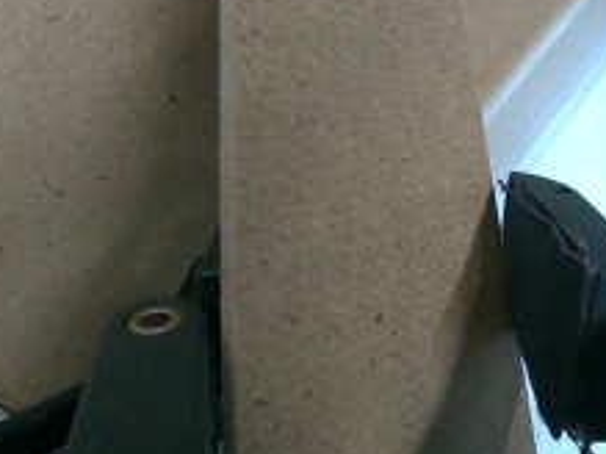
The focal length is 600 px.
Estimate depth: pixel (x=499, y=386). Roughly 8.3 centimeters
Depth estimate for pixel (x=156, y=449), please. Roughly 5.5 centimeters
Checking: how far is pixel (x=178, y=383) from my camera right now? Roughly 6.3 centimeters
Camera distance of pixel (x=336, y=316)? Roughly 7.7 centimeters
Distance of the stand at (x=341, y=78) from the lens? Roughly 8.8 centimeters
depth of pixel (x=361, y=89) Roughly 8.8 centimeters
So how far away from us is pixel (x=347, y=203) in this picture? Roughly 8.2 centimeters
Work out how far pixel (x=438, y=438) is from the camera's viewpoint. Roughly 7.8 centimeters
